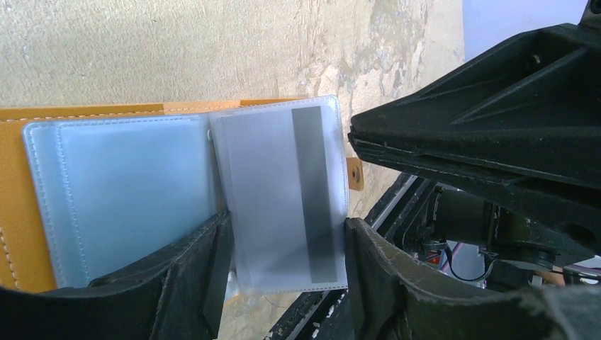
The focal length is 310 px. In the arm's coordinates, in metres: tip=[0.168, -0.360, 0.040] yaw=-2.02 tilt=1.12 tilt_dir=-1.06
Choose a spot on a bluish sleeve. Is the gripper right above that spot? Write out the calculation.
Bluish sleeve: at (127, 198)
Going straight down, the gripper lands at: (289, 221)
Error right in the image ≈ -0.065 m
Error up in the image ≈ 0.014 m
Image right, in the arm's axes = (cos(yaw), sin(yaw)) = (cos(-2.02), sin(-2.02)) = (-0.434, -0.901)
Image up, in the arm's axes = (-sin(yaw), cos(yaw)) = (0.901, -0.434)
Move = error right × image right + error up × image up = -0.065 × (-0.434, -0.901) + 0.014 × (0.901, -0.434) = (0.041, 0.052) m
Goal = tip + move = (0.168, -0.360) + (0.041, 0.052) = (0.209, -0.308) m
Length of the move = √(0.041² + 0.052²) = 0.066 m
Lined up (within 0.02 m)? 0.066 ≥ 0.02, so no
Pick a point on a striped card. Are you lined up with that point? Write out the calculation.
Striped card: at (312, 184)
Going straight down, the gripper lands at: (289, 221)
Error right in the image ≈ 0.001 m
Error up in the image ≈ 0.019 m
Image right, in the arm's axes = (cos(yaw), sin(yaw)) = (cos(-2.02), sin(-2.02)) = (-0.434, -0.901)
Image up, in the arm's axes = (-sin(yaw), cos(yaw)) = (0.901, -0.434)
Move = error right × image right + error up × image up = 0.001 × (-0.434, -0.901) + 0.019 × (0.901, -0.434) = (0.017, -0.009) m
Goal = tip + move = (0.168, -0.360) + (0.017, -0.009) = (0.185, -0.369) m
Length of the move = √(0.017² + (-0.009)²) = 0.019 m
Lined up (within 0.02 m)? 0.019 < 0.02, so yes
